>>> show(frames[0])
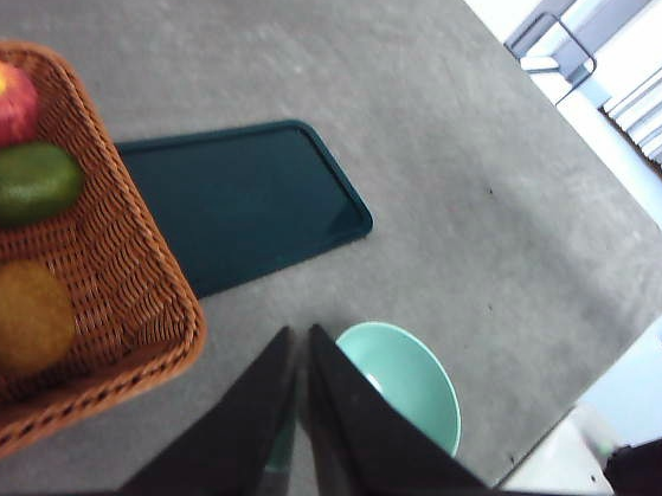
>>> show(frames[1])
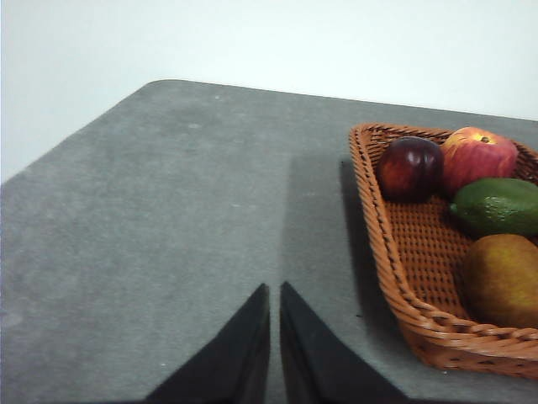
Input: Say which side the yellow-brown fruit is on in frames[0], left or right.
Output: Left
